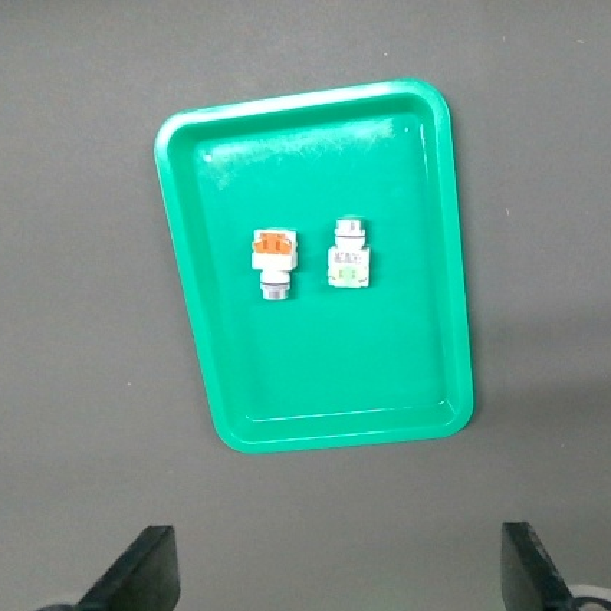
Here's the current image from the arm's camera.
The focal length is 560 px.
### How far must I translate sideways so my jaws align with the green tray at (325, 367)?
Left by 4.3 cm.

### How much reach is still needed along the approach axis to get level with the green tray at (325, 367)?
41.1 cm.

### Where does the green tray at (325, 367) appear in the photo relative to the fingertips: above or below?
Above.

